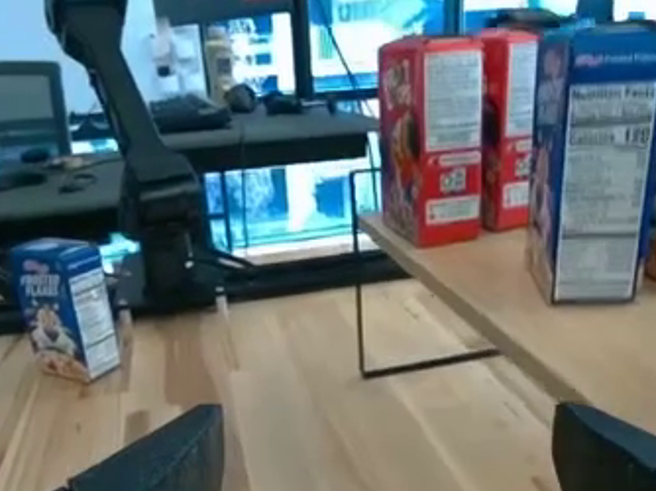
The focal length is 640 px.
length the blue cereal box at pixel (x=59, y=277) please
Give it in cm. Digits only.
=> 13
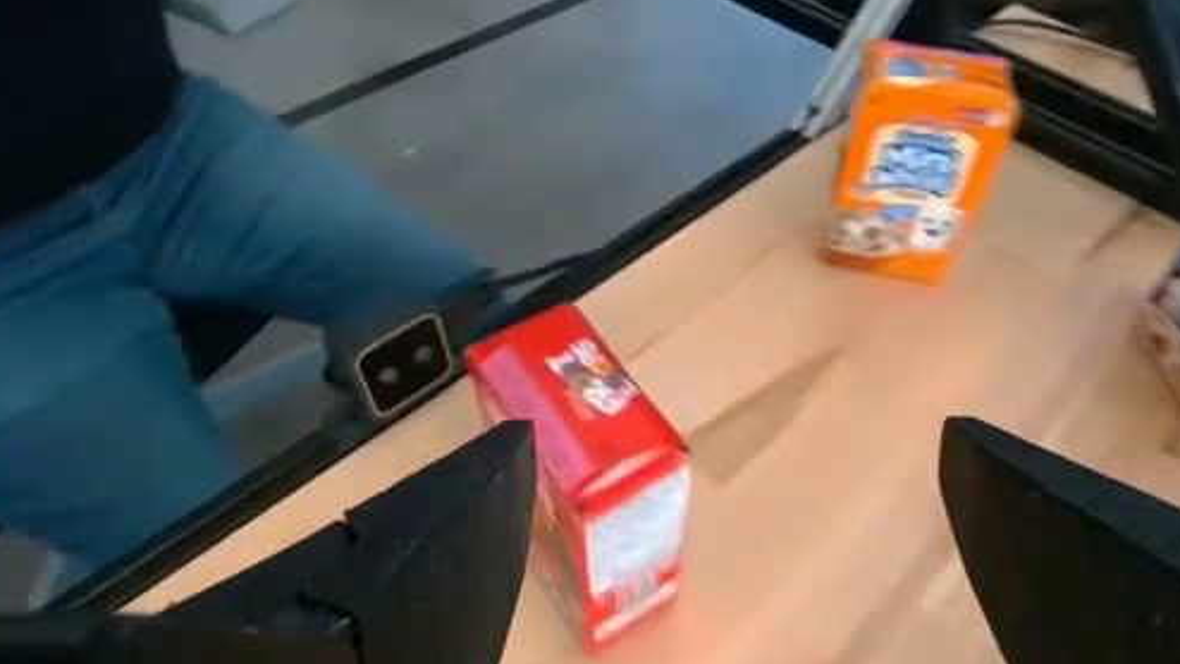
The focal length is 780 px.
length the orange cereal box at pixel (x=937, y=108) please
Give it in cm. Digits only.
=> 13
